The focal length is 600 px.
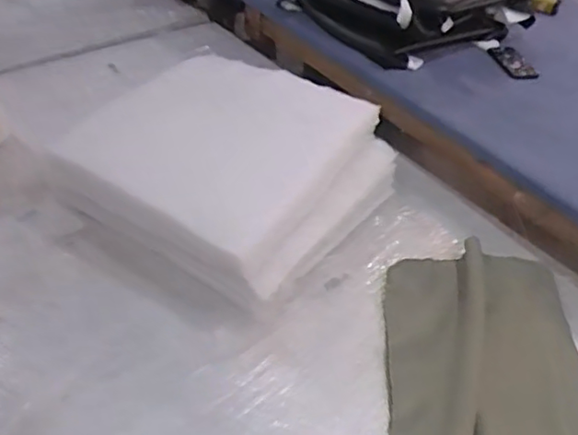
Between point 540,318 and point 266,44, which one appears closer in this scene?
point 540,318

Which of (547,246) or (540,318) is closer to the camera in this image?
(540,318)

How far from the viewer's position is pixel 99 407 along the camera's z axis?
3.096ft

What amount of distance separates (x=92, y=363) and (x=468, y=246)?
0.74 meters

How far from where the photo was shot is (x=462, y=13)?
154.4 cm

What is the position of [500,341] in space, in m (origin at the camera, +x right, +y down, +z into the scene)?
(0.372, 0.218, 1.063)

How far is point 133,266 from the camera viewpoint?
3.760 feet

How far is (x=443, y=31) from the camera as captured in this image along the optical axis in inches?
61.41

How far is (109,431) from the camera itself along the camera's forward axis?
91.4 cm

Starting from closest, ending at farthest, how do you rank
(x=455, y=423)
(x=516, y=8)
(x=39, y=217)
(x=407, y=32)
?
(x=455, y=423) → (x=39, y=217) → (x=407, y=32) → (x=516, y=8)

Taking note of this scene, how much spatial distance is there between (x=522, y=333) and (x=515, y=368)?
83 millimetres

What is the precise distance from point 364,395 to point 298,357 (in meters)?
0.13

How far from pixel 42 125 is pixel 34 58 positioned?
0.34m

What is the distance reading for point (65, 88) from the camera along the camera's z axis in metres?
1.55

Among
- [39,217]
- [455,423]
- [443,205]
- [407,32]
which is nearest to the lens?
[455,423]

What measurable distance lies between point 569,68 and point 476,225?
0.59 m

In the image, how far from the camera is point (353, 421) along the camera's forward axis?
3.154 feet

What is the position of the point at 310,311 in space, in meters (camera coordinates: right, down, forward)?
(0.040, 0.173, 1.118)

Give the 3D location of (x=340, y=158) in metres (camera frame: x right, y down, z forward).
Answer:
(0.108, -0.123, 1.272)

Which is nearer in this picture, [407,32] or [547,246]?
[547,246]

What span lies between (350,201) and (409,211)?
168 millimetres

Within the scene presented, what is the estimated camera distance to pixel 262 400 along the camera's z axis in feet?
3.19

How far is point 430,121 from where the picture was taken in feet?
4.92
